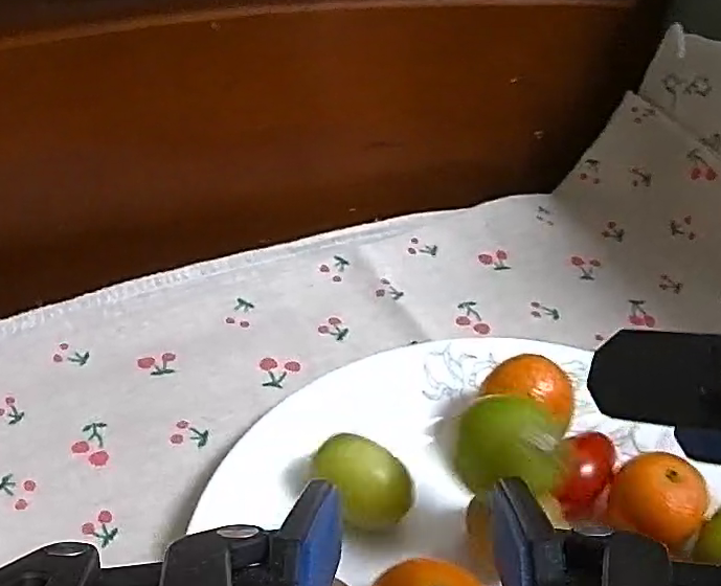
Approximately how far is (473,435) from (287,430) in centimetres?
5.8

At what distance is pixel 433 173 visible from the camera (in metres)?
0.360

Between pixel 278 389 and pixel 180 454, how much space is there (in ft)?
0.144

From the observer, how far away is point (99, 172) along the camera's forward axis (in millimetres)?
292

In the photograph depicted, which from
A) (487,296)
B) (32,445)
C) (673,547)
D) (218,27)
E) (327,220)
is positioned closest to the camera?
(673,547)

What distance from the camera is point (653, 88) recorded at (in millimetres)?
348

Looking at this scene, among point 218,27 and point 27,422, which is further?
point 218,27

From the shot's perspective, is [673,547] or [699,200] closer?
[673,547]

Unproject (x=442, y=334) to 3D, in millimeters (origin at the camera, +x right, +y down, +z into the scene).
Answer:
(31, 16, 297)

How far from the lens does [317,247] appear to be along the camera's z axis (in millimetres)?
328

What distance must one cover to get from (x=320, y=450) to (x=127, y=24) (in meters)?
0.162

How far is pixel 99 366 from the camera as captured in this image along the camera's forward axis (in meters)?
0.267

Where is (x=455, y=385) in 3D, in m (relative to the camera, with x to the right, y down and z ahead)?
(0.032, 0.031, 0.263)

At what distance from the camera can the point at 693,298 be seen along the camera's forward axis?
1.074 feet

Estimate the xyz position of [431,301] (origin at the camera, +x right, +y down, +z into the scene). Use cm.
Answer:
(2.8, 0.4, 31.1)

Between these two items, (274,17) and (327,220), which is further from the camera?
(327,220)

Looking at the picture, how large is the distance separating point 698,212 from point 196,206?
8.74 inches

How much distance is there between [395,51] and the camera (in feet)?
1.024

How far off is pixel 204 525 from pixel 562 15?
264 millimetres

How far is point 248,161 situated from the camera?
0.318 meters

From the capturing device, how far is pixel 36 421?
245mm

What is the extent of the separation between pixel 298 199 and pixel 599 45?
0.161m

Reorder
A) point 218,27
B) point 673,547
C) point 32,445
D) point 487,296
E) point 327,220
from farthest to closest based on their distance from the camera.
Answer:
point 327,220 → point 487,296 → point 218,27 → point 32,445 → point 673,547
